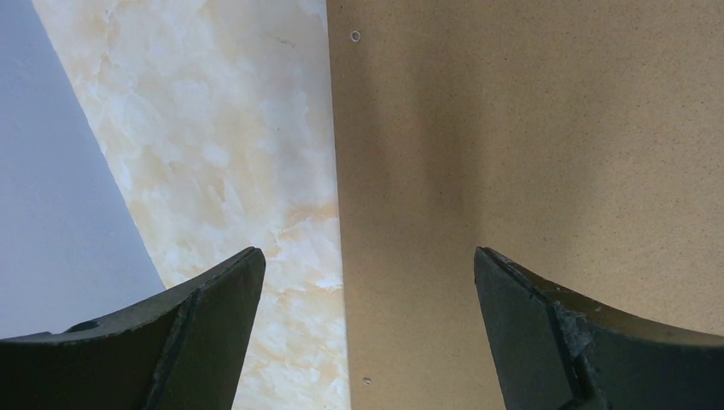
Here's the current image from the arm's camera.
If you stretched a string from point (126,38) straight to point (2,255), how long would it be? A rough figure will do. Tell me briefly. Roughly 6 in.
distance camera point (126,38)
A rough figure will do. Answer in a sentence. The depth is 8 in.
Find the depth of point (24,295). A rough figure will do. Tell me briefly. Estimated at 9 in.
